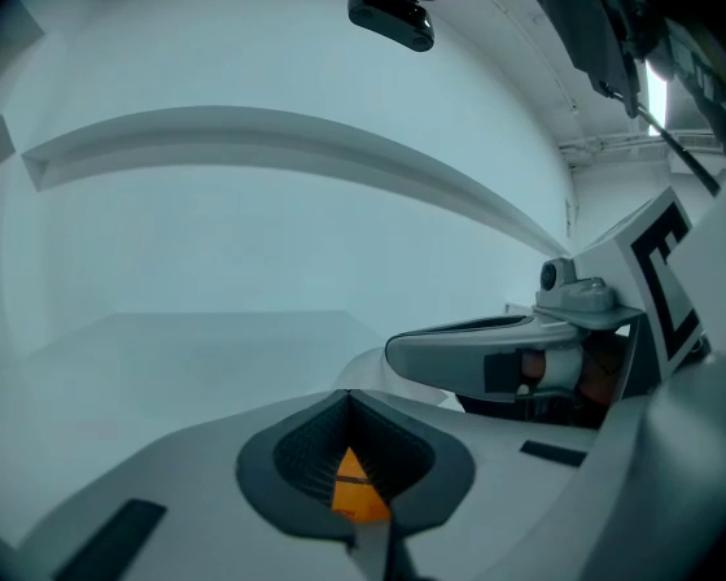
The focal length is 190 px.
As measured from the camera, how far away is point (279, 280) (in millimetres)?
724

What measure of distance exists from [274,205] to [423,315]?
0.96m

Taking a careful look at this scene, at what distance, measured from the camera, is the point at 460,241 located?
1.21m

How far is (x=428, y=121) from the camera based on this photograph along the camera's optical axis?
2.559 ft

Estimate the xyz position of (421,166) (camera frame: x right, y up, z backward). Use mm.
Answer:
(313, 641, -906)

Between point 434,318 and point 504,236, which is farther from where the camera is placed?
point 504,236

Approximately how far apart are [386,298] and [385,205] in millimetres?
461

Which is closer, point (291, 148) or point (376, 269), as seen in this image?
point (291, 148)

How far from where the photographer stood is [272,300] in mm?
721

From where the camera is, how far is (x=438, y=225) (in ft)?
3.58

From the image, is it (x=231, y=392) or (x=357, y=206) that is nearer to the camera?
(x=231, y=392)

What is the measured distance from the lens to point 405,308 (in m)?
1.05

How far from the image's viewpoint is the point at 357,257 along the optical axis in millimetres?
871

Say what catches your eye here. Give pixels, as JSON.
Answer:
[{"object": "orange box", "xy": [357, 489]}]

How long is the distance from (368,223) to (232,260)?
1.957ft

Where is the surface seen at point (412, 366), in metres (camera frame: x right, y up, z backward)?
(0.028, -0.041, -0.101)

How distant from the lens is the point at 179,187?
1.592 ft

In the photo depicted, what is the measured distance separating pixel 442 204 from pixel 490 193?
1.349ft
